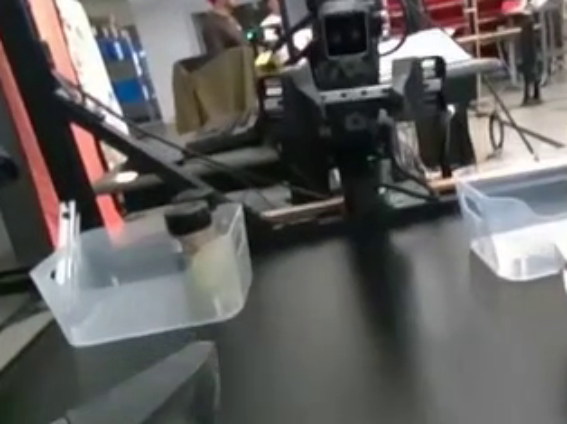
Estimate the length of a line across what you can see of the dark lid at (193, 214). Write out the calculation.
Actual size ≈ 4.1 cm
Opposite edges: (167, 224), (208, 210)
Apparent size = √((208 - 167)² + (224 - 210)²) = 43 px
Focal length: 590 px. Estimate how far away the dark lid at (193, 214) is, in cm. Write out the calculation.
Distance from the camera = focal length × actual size / apparent size = 590 × 4.1 / 43 = 56.3 cm
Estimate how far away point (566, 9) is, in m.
4.747
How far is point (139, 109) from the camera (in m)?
4.331
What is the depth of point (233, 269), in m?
0.580
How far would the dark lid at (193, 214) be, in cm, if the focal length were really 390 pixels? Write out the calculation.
Distance from the camera = focal length × actual size / apparent size = 390 × 4.1 / 43 = 37.2 cm
